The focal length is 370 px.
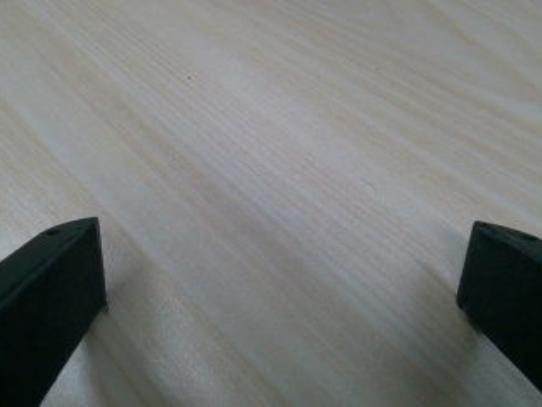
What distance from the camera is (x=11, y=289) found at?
51mm

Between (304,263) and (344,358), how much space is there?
0.083 feet

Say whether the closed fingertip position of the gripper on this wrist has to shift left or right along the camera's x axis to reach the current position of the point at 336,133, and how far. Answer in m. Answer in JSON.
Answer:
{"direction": "right", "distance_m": 0.021}

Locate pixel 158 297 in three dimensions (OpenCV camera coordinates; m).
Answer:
(-0.030, 0.025, 0.094)

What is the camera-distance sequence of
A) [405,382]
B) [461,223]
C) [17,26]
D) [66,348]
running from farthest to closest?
[17,26]
[461,223]
[405,382]
[66,348]

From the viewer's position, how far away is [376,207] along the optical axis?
0.364 feet

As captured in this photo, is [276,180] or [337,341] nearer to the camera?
[337,341]

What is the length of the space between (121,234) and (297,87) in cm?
7.8

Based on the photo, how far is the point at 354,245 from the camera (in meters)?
0.105

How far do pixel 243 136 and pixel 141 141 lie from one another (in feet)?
0.108

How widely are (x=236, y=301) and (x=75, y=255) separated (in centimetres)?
4.3

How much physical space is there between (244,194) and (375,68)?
71 millimetres

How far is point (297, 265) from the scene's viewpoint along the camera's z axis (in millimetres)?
101

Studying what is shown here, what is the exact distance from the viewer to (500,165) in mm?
121

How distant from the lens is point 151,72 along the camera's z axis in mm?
131

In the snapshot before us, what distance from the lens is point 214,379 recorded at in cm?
8.7

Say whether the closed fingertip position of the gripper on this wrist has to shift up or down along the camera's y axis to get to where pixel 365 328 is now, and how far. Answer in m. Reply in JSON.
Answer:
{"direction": "down", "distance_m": 0.025}

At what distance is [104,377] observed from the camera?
0.085 m

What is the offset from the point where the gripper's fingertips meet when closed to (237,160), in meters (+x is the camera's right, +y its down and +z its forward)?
(-0.011, -0.020, 0.003)

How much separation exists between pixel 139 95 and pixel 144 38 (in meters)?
0.030

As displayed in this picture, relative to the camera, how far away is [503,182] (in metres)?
0.118

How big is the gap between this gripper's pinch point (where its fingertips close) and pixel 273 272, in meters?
0.018

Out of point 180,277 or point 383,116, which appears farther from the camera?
point 383,116

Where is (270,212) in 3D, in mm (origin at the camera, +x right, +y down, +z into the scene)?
(0, 3, 108)

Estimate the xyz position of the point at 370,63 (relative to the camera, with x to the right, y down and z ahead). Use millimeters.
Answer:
(36, -52, 139)

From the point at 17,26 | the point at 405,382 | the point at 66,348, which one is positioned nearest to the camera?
the point at 66,348

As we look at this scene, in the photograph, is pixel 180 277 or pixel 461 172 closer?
pixel 180 277
